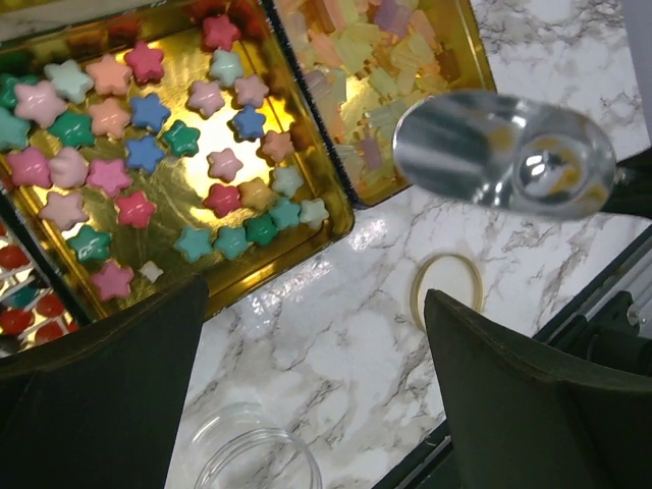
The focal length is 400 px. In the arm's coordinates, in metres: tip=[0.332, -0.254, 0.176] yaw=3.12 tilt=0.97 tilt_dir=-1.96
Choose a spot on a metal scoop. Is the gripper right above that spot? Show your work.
Metal scoop: pixel (490, 150)
Going straight down, the gripper lands at: (221, 276)
Error right in the image ≈ 0.098 m
Error up in the image ≈ 0.067 m
Image right, in the arm's axes = (cos(yaw), sin(yaw)) = (cos(3.12), sin(3.12)) = (-1.000, 0.022)
Image up, in the arm's axes = (-sin(yaw), cos(yaw)) = (-0.022, -1.000)
Move = error right · image right + error up · image up = 0.098 · (-1.000, 0.022) + 0.067 · (-0.022, -1.000) = (-0.099, -0.065) m
Target = tip + move = (0.332, -0.254) + (-0.099, -0.065) = (0.233, -0.319) m
Distance to move = √((-0.099)² + (-0.065)²) = 0.118 m
Lined up (within 0.02 m)? 0.118 ≥ 0.02, so no
